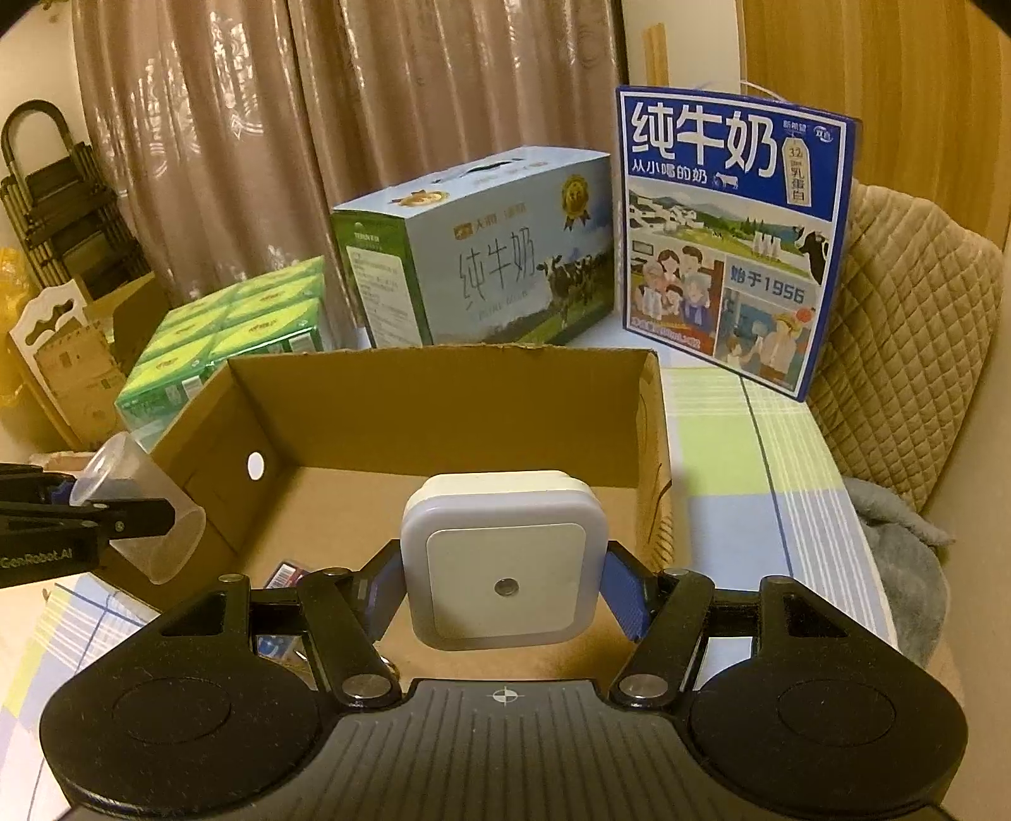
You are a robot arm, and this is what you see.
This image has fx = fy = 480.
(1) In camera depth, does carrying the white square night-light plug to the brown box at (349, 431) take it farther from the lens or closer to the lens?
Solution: Farther
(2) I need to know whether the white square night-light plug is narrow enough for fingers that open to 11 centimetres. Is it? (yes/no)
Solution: Yes
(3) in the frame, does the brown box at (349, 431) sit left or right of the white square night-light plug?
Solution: Left
